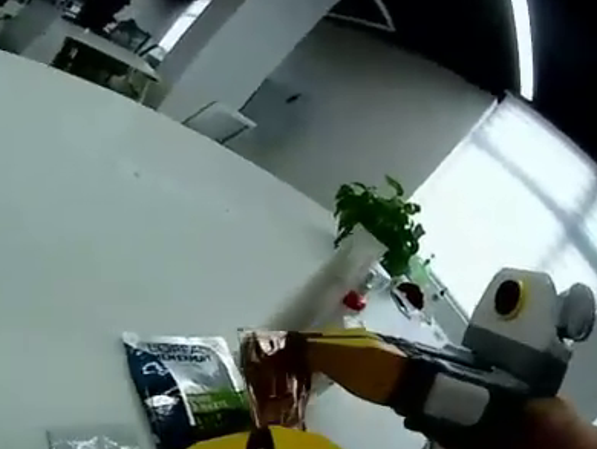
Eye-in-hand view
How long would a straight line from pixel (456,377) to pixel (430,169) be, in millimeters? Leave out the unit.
2770
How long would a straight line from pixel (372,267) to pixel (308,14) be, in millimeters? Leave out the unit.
3253
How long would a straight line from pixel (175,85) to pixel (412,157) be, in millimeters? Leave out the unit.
2153
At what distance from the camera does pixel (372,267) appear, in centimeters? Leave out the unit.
30.2
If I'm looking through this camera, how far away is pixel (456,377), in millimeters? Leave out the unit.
129
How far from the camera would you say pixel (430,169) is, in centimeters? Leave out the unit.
262.0
